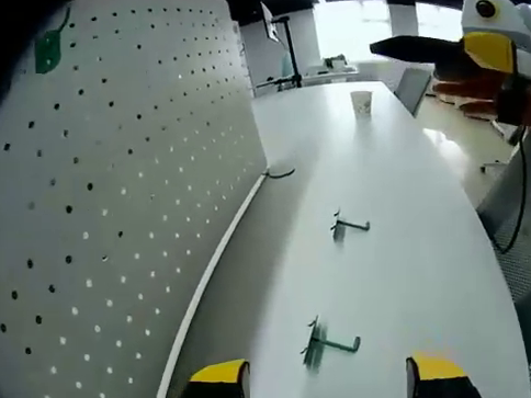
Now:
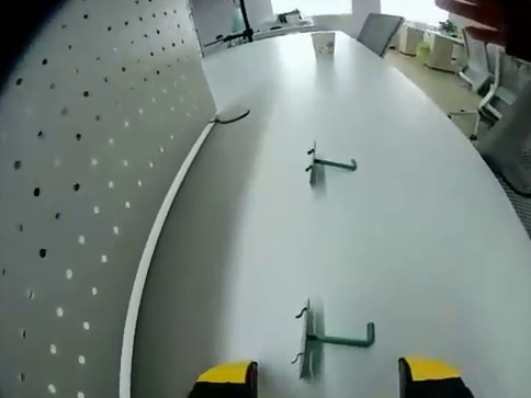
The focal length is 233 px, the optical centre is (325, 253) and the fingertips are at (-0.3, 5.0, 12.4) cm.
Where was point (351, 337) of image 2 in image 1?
[343, 344]
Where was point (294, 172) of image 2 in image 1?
[323, 228]
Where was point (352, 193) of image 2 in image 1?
[364, 248]
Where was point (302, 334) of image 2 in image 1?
[309, 336]
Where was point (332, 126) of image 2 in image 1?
[359, 190]
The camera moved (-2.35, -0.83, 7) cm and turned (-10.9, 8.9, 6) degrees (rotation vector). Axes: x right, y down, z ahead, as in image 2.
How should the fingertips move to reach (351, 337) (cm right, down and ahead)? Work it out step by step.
Same point in image 1: (343, 344)
Lens distortion: too large to triangulate
Depth by eye ≈ 13.0 cm
Right of the camera ≈ 1.5 cm
Down from the camera ≈ 4.9 cm
From the fingertips = (right, down, depth) - fingertips = (1.5, 4.9, 13.0) - (-0.3, 5.0, 12.4) = (1.8, -0.1, 0.6) cm
Would the fingertips close on that exact spot? maybe
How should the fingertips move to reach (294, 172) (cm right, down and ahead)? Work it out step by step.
Same point in image 1: (323, 228)
Lens distortion: too large to triangulate
Depth by eye ≈ 20.6 cm
Right of the camera ≈ -2.9 cm
Down from the camera ≈ -7.5 cm
From the fingertips = (right, down, depth) - fingertips = (-2.9, -7.5, 20.6) - (-0.3, 5.0, 12.4) = (-2.6, -12.5, 8.2) cm
Would the fingertips close on that exact spot? no
